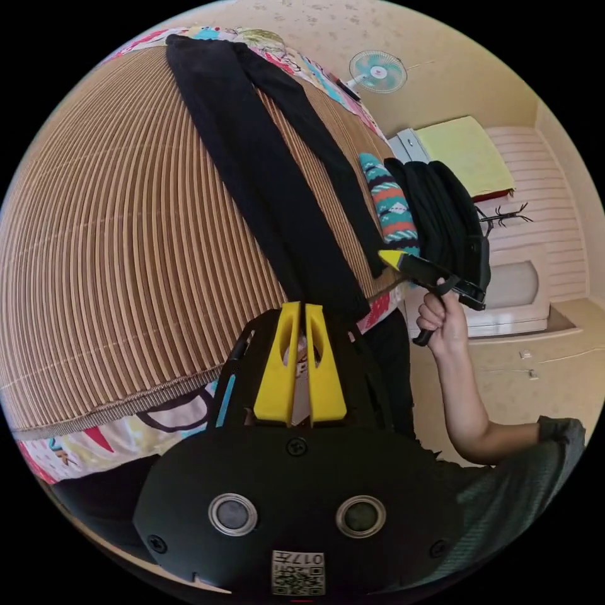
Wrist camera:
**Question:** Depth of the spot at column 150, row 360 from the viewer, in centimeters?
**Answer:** About 13 centimeters.

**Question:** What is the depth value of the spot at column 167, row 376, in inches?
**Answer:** About 6 inches.

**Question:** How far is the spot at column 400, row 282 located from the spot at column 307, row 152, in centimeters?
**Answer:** About 53 centimeters.

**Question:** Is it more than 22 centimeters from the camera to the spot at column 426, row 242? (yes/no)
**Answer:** Yes.

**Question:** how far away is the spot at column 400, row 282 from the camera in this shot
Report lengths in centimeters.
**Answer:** About 61 centimeters.

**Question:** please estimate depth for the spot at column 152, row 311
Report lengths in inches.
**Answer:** About 6 inches.

